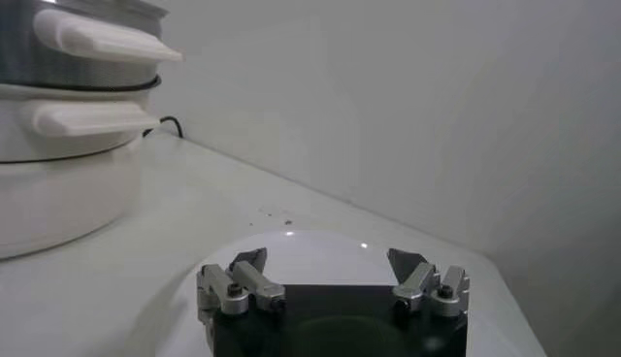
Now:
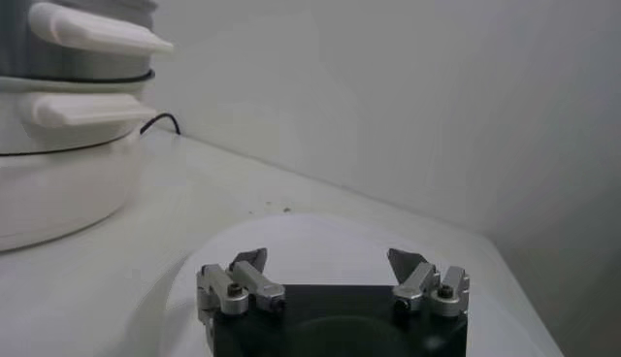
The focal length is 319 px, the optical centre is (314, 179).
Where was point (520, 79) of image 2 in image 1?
[529, 99]
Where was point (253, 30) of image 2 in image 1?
[261, 37]
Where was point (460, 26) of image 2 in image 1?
[471, 44]
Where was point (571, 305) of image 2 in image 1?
[572, 329]
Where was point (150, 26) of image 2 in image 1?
[159, 34]
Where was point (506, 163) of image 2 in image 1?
[511, 183]
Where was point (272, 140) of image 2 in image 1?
[275, 148]
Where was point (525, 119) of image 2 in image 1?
[533, 140]
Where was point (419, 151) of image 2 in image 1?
[424, 167]
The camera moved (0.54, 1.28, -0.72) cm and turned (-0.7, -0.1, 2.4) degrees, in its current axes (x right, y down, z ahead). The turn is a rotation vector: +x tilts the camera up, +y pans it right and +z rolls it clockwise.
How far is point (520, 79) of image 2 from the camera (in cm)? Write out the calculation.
In image 1: (529, 99)
Lens distortion: small
Corrected for the turn = (529, 99) rotated by (0.7, 0.1, -2.4) degrees = (527, 86)
Disparity in x = 527 − 520 = 7 px, too small to triangulate
Depth by eye ≈ 46.1 cm
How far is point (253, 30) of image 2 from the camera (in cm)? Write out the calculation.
In image 1: (261, 37)
Lens distortion: small
Corrected for the turn = (261, 37) rotated by (0.7, 0.1, -2.4) degrees = (255, 35)
Disparity in y = 35 − 30 = 5 px, too small to triangulate
Depth by eye ≈ 54.7 cm
